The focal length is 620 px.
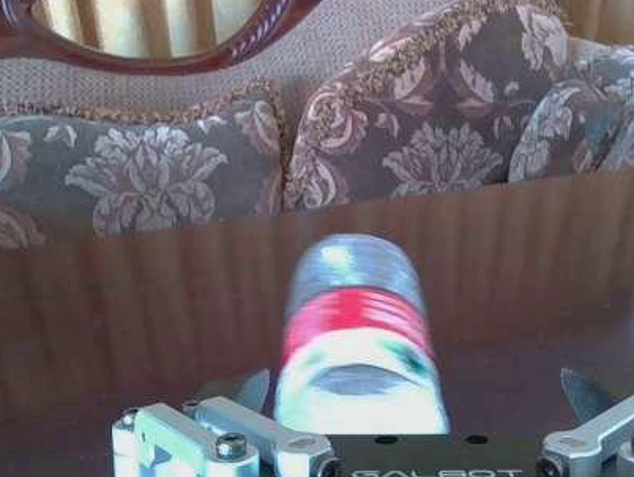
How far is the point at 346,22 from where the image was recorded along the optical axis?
1551 millimetres

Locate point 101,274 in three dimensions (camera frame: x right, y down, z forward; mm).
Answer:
(-134, 22, 406)

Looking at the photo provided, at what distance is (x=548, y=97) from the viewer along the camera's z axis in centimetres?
138.7

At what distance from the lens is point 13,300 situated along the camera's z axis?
385 millimetres

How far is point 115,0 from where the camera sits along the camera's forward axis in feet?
6.34

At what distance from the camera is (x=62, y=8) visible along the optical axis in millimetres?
1918

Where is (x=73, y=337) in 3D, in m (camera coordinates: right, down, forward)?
(-0.130, 0.053, 0.350)

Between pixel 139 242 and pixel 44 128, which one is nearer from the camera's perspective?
pixel 139 242

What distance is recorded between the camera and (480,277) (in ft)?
1.25

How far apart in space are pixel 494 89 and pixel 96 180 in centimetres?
90.2

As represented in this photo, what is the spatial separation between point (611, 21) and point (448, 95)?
1429 mm

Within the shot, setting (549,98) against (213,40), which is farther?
(213,40)

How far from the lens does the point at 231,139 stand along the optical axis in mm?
1387

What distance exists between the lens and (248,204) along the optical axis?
1.38 metres

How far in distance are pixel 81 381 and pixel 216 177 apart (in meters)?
1.08

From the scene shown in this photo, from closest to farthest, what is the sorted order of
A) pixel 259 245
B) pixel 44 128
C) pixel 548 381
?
pixel 548 381
pixel 259 245
pixel 44 128

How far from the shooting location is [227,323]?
0.35m

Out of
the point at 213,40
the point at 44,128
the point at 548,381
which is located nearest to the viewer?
the point at 548,381

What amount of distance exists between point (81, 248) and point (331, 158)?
0.99m

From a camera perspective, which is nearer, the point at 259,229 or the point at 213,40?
the point at 259,229

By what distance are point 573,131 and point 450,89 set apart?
32.5cm

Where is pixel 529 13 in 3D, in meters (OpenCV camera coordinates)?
(0.501, -0.532, 1.417)

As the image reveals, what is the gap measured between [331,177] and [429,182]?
0.23 meters
